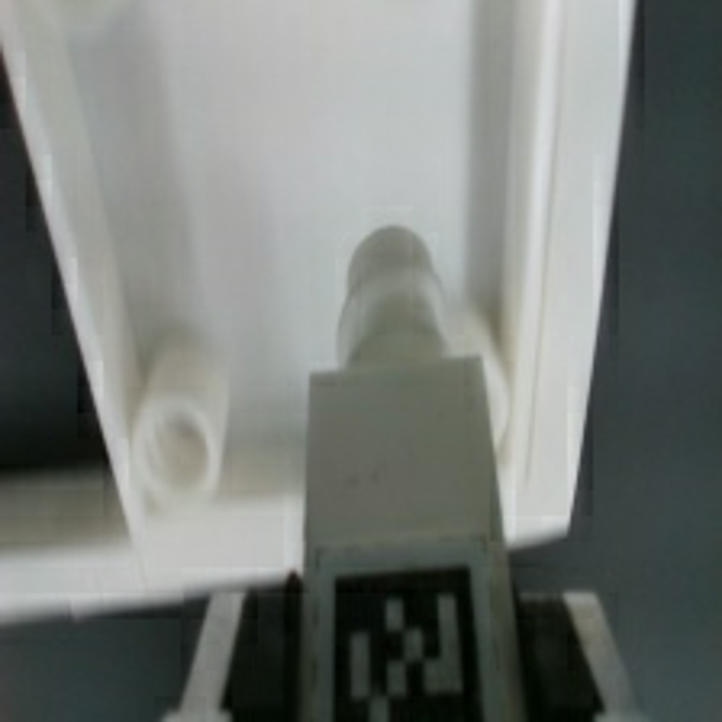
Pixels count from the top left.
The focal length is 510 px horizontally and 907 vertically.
Of left or right, which half of the picture contains the round corner socket?

Left.

Moving the round corner socket the greatest distance sideways to touch a side border, which border, right or left, would it touch?

Right.

